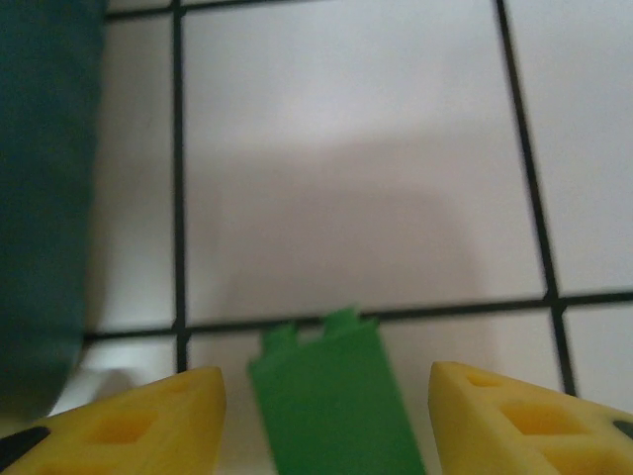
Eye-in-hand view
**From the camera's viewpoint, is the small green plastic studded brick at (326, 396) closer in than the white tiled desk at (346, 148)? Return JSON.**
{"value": true}

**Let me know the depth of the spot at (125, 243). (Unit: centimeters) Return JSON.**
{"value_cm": 11.0}

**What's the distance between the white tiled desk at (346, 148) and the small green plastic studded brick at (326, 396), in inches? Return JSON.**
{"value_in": 2.6}

